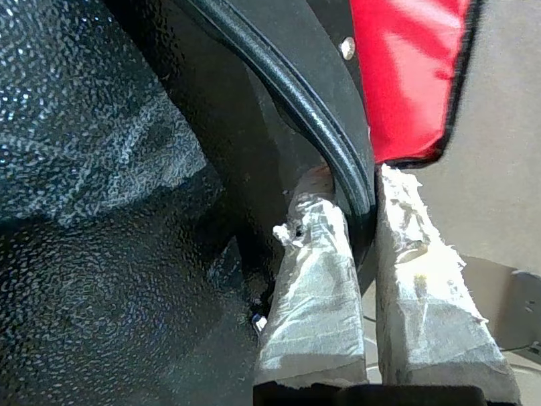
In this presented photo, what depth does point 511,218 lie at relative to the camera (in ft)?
1.150

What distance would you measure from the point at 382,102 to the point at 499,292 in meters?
0.267

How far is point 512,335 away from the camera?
0.473 m

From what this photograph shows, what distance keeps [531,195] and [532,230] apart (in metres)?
0.042

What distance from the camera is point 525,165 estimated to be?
0.306 m

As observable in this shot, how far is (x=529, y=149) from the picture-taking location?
11.60 inches

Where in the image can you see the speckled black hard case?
(25, 163)

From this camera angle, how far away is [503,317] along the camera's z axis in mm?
458

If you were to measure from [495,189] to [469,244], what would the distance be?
86mm

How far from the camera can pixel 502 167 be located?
31.9cm

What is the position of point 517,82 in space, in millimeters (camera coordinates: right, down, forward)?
(161, -79, 265)

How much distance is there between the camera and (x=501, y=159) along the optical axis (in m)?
0.315

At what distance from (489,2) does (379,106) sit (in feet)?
0.315

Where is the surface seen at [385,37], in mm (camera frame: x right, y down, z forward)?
(72, -104, 265)

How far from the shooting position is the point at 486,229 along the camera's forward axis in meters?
0.378
